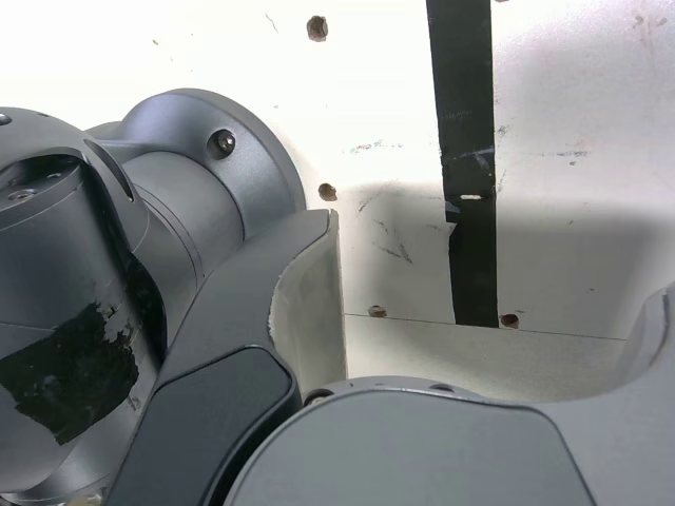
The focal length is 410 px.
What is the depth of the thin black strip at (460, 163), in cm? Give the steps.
Real size ≈ 1.9 cm
Edges: (442, 164), (494, 162)
Apparent size = sqrt((494 - 442)^2 + (164 - 162)^2) = 52 px
Distance from the camera = focal length * real size / apparent size = 410 * 1.9 / 52 = 15.0 cm
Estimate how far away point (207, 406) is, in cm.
6.5
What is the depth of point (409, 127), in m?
0.162
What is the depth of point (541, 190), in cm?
15.7
